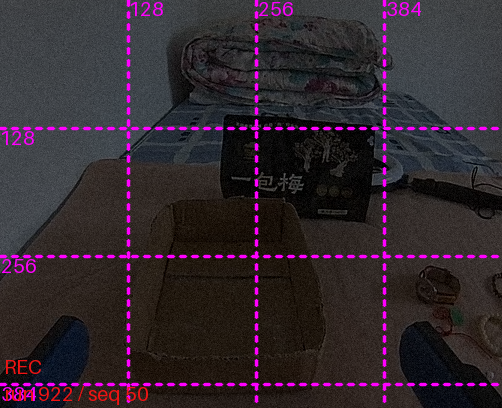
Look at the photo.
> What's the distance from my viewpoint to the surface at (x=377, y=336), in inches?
Approximately 14.4 inches
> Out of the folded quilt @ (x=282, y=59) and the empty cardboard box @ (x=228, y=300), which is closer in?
The empty cardboard box
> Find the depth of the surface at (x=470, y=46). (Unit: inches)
Approximately 61.1 inches
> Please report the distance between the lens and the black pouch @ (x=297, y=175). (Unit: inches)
Approximately 22.5 inches
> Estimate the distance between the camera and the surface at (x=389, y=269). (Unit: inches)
Approximately 18.4 inches
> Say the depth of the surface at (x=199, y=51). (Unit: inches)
Approximately 47.1 inches
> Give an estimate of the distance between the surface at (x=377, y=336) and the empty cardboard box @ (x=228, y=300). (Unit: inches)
Approximately 6.7 inches
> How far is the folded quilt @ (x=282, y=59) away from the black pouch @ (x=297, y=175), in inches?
Approximately 31.7 inches
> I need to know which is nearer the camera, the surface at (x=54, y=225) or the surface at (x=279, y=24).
The surface at (x=54, y=225)
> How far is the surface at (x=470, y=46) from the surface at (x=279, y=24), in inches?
Approximately 43.2 inches
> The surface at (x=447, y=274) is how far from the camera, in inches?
Approximately 16.9 inches
